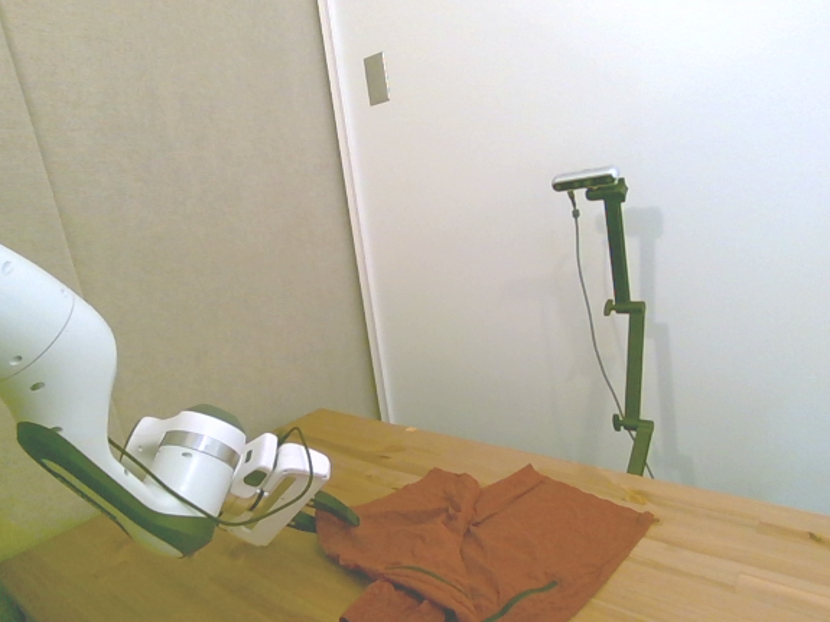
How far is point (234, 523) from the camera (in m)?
0.841
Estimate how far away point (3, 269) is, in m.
0.465
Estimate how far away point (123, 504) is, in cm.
58.2
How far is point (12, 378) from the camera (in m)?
0.492
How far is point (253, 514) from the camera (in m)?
0.836
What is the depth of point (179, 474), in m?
0.653
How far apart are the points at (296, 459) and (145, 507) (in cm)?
21.7
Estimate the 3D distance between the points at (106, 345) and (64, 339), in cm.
4.5
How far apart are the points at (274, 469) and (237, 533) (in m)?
0.162
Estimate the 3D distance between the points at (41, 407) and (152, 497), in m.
0.156
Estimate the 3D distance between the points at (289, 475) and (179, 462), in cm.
17.0
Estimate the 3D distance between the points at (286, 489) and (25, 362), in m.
0.402
